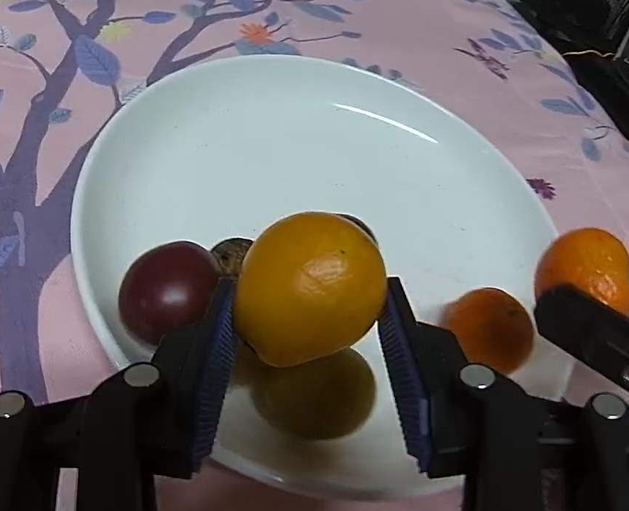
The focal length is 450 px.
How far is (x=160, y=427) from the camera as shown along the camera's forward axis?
74 millimetres

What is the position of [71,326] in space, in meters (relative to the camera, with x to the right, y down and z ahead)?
(-0.098, 0.032, 0.164)

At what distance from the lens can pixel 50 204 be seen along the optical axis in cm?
19.0

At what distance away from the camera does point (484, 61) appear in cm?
42.5

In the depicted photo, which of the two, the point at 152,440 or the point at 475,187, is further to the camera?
the point at 475,187

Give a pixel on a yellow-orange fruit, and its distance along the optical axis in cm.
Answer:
(309,289), 10.2 cm

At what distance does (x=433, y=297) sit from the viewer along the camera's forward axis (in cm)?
22.8

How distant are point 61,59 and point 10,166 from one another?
9.8cm

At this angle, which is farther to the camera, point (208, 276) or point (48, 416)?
point (208, 276)

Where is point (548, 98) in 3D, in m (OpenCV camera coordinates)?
(0.252, -0.158, 0.413)

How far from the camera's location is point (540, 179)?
0.323 meters

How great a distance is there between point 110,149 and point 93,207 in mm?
34

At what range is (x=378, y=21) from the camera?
40.8 cm

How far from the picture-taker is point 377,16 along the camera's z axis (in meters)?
0.415

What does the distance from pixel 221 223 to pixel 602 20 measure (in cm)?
122.0

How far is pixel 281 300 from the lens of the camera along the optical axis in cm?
10.3

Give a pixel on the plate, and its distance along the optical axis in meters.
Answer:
(196, 153), 0.228 meters

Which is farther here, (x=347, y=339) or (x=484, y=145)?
(x=484, y=145)

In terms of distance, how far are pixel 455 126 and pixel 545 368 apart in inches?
6.65
